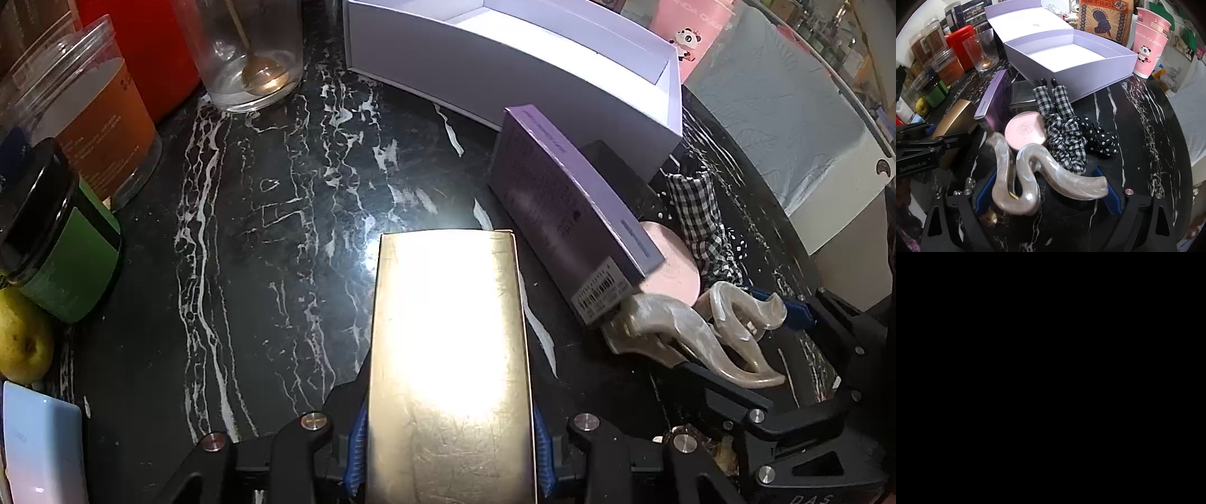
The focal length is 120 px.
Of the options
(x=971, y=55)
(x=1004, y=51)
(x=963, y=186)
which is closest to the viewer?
(x=963, y=186)

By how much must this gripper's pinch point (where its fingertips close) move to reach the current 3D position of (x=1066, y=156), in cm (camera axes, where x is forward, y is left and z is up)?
(-2.8, -1.4, 1.6)

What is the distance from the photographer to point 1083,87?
154 millimetres

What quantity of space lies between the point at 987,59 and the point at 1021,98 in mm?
220

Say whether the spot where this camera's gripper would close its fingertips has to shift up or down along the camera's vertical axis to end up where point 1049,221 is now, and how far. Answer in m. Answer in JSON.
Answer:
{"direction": "down", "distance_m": 0.050}

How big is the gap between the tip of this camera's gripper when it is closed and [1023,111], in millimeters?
69

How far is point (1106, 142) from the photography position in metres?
0.109

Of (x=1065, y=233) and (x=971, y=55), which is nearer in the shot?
(x=1065, y=233)

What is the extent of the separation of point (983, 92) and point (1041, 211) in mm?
227

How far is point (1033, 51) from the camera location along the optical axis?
10.74 inches

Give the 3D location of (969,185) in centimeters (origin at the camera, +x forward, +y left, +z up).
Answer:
(11.4, 9.8, -6.7)

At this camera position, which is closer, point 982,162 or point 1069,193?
point 1069,193

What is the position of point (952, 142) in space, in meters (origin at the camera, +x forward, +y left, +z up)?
(0.107, 0.114, -0.012)

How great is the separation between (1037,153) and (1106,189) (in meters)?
0.063

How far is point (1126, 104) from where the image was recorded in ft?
0.527

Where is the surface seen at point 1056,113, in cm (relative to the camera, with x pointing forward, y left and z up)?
(10.7, -0.7, 1.7)

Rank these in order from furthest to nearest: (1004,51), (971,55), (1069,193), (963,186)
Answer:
(1004,51)
(971,55)
(963,186)
(1069,193)

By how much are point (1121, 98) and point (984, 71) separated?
328 millimetres

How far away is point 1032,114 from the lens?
132 millimetres

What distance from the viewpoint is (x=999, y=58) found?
0.957 ft

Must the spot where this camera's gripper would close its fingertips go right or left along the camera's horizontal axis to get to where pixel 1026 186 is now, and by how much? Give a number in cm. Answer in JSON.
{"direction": "left", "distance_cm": 1.8}

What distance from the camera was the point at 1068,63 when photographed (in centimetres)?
22.6

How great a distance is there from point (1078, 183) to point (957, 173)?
6.09 inches

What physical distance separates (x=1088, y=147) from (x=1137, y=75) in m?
0.252

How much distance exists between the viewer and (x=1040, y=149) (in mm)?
97

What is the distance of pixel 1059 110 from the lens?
0.107 metres

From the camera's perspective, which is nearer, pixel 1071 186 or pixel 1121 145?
pixel 1071 186
